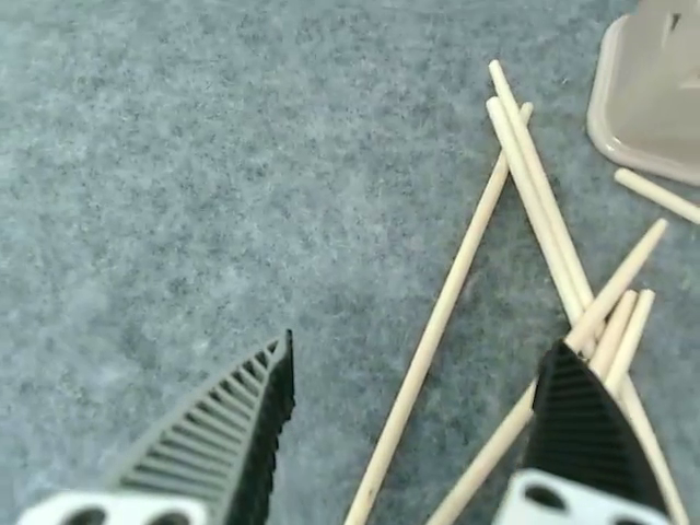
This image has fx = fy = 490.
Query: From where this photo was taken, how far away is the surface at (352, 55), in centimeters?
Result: 20.6 cm.
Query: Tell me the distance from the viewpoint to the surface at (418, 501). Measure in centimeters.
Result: 16.3 cm.
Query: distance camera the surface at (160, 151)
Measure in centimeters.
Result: 19.0 cm.
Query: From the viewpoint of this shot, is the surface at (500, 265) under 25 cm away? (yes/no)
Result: Yes.
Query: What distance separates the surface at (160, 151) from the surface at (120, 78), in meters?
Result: 0.037 m.
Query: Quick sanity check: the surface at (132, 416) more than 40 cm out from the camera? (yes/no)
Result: No.
